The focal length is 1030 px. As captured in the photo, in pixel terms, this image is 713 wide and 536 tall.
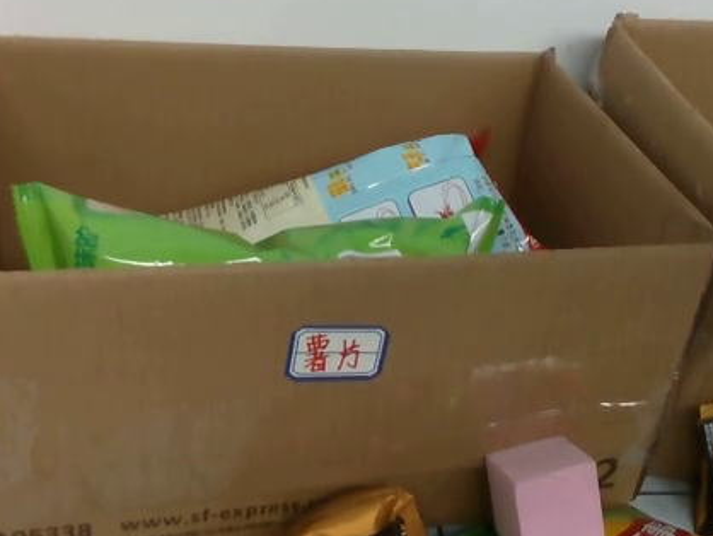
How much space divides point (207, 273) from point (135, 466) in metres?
0.093

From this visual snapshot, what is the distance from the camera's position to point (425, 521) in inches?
18.42

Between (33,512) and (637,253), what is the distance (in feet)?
0.848

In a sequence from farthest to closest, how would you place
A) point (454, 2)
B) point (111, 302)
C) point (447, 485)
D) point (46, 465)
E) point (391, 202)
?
1. point (454, 2)
2. point (391, 202)
3. point (447, 485)
4. point (46, 465)
5. point (111, 302)

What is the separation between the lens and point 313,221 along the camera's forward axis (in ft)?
1.692

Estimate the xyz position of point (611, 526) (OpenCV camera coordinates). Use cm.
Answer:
(11.4, 11.5, 45.9)

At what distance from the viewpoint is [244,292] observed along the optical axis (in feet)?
1.216

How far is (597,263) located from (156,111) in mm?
260

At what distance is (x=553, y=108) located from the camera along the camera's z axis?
0.578 m

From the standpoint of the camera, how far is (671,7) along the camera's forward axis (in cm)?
59.0

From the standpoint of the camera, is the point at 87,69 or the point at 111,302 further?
the point at 87,69

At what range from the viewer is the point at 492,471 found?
44.6 cm

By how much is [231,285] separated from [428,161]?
0.192 meters

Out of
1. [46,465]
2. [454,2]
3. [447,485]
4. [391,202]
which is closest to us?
[46,465]

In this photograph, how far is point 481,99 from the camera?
0.588 metres

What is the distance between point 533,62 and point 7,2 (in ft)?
0.924

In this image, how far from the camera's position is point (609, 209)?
0.522 m

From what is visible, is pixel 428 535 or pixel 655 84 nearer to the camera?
pixel 428 535

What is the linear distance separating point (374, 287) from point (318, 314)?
23 mm

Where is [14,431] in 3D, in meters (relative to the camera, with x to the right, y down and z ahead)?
(-0.122, 0.058, 0.382)

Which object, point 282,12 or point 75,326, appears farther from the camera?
point 282,12

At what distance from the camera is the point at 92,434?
0.393 m

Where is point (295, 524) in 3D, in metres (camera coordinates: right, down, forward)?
(-0.025, 0.107, 0.436)
